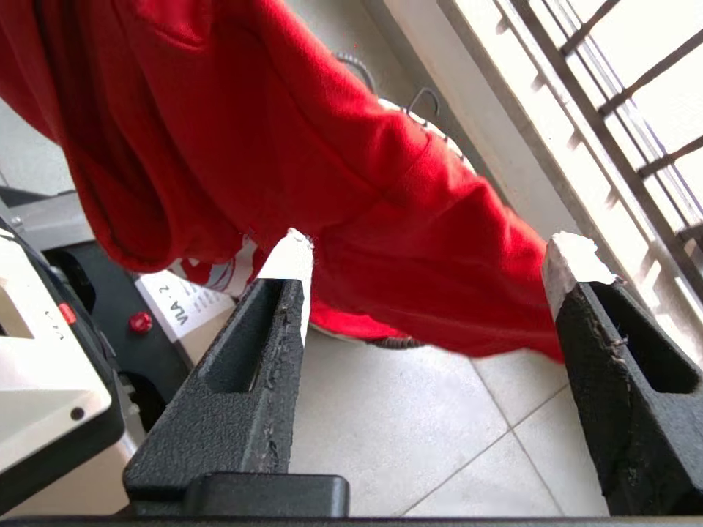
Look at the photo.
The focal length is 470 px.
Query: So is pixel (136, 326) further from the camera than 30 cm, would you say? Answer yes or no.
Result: yes
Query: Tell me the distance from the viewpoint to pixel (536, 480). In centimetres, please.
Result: Approximately 95.0 cm.
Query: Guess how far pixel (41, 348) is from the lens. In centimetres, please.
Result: Approximately 38.5 cm.
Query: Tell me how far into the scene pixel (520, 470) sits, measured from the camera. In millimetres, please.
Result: The camera is 951 mm from pixel (520, 470).
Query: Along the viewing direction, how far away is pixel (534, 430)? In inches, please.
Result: I'd say 38.5 in.
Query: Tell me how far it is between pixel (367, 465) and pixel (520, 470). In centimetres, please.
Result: Looks like 32.0 cm.
